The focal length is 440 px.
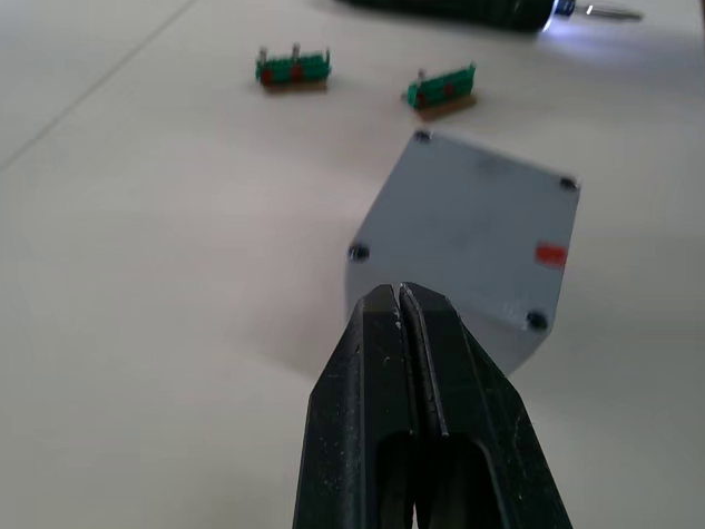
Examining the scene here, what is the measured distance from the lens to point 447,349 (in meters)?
0.068

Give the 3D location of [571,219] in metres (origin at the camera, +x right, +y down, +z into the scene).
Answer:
(0.080, -0.016, 0.159)

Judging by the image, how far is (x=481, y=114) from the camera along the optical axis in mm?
278

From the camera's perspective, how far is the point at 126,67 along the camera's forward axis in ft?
0.991

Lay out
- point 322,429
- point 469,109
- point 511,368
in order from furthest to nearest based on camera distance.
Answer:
1. point 469,109
2. point 511,368
3. point 322,429

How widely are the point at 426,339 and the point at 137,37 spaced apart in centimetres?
35.5

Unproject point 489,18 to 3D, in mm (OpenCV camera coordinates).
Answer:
(104, -186, 328)

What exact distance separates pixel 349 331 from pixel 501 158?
0.125 m

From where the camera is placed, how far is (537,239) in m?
0.152

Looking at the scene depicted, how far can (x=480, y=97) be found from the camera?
28.8 cm

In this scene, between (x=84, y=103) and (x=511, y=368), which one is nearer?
(x=511, y=368)

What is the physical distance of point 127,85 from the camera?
29.1 cm

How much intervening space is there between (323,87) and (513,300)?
0.211 metres

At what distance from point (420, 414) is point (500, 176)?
4.96 inches

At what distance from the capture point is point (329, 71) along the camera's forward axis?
28.9 cm

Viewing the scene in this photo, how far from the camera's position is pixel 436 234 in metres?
0.147

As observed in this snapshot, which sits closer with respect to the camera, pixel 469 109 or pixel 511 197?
pixel 511 197

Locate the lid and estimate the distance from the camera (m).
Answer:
[477, 214], 0.153 m
